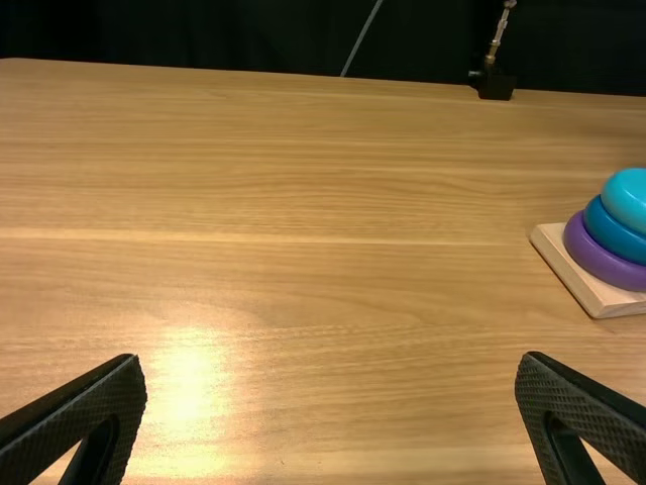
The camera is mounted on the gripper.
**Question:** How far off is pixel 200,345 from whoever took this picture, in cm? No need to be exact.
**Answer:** 24

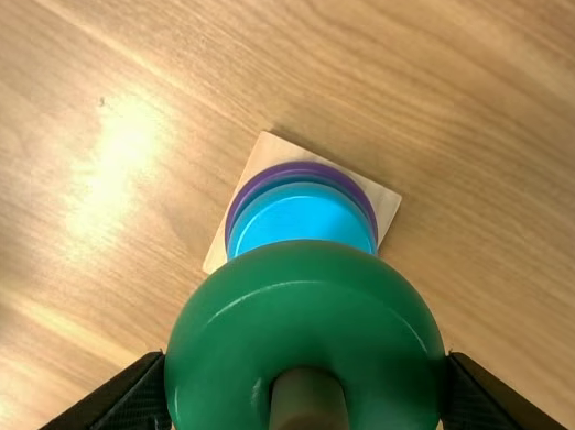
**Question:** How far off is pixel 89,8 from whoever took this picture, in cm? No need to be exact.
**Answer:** 23

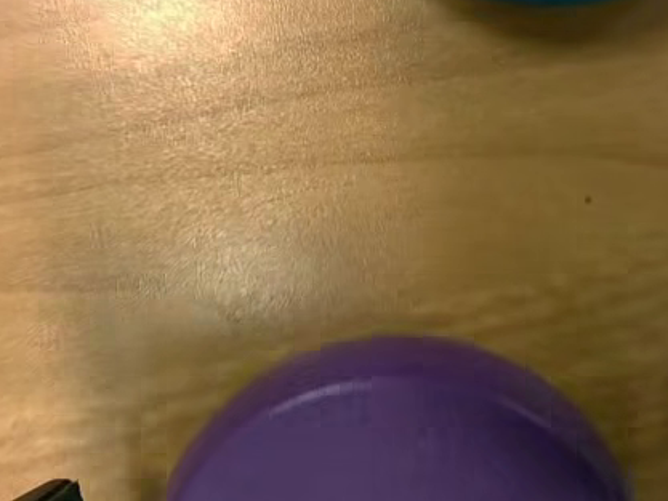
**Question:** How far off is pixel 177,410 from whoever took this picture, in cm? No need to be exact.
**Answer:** 11

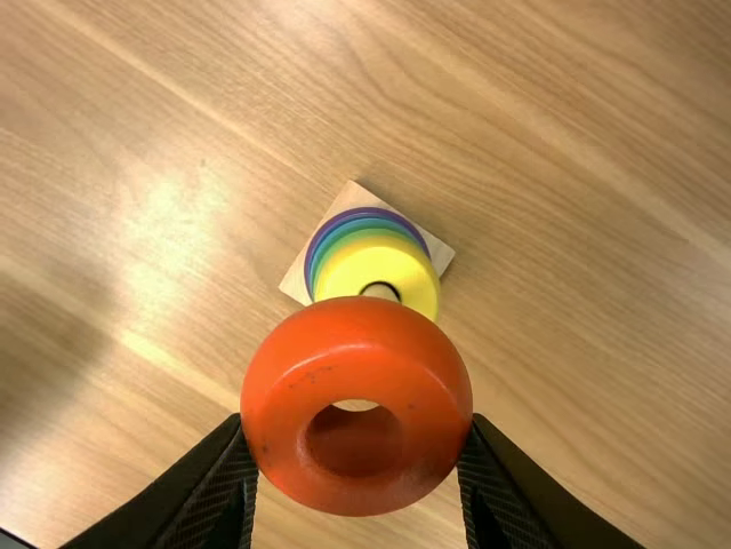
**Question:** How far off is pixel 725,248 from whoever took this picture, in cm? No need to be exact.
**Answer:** 30

